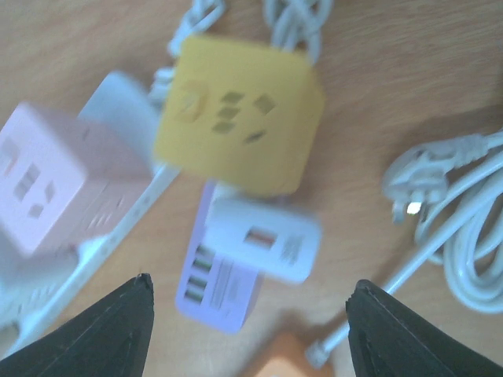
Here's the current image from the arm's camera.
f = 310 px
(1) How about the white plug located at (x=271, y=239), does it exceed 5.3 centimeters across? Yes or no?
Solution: no
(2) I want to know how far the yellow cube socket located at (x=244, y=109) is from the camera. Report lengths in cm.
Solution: 12.8 centimeters
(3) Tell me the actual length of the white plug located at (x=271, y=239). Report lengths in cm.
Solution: 5.1 centimeters
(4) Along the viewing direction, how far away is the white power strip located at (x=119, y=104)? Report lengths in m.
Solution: 0.212 meters
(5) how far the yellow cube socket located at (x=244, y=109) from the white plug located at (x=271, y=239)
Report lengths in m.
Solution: 0.057 meters
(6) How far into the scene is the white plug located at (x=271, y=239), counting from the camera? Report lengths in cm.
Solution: 13.5 centimeters
